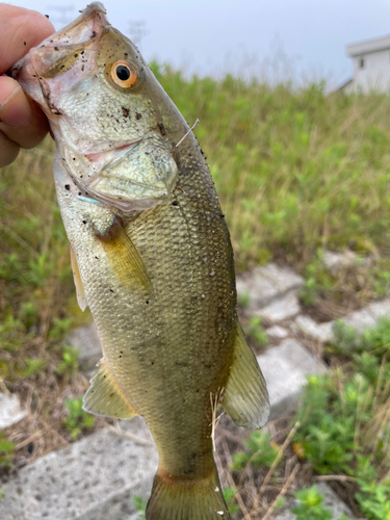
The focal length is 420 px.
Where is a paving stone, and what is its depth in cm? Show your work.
Pixel: (287, 374)
Edge pixels: (276, 417), (295, 340)
Span in the image = sqrt((295 - 276)^2 + (417 - 340)^2) = 79 px
Real span: about 20.0 cm
Distance = focal length * real span / span in the image = 420 * 20.0 / 79 = 106.3 cm
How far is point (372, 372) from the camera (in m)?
1.02
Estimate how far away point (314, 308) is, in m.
1.28
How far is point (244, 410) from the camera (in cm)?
61.8
